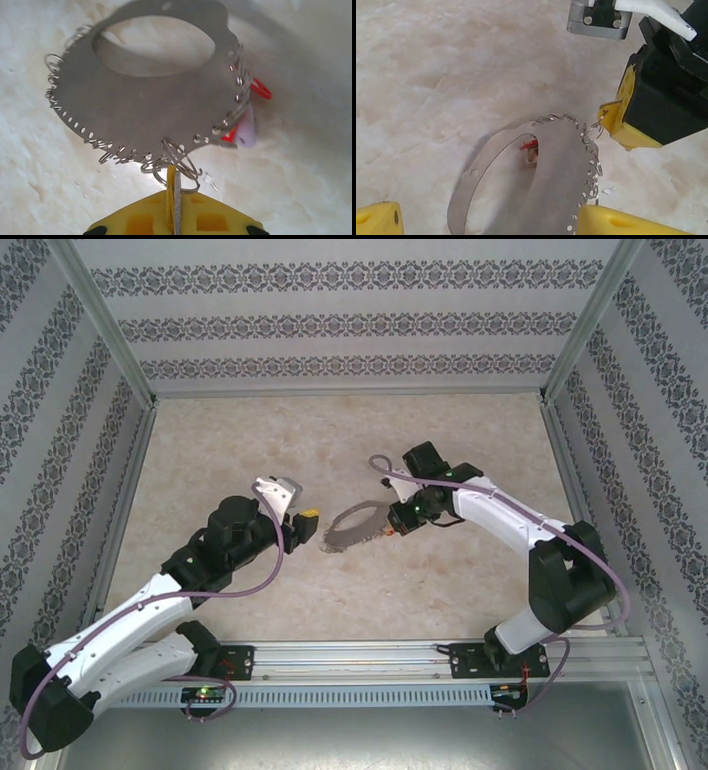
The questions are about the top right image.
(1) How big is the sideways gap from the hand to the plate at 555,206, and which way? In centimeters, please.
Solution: 5.5 cm right
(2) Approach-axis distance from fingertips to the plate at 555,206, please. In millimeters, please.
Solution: 151 mm
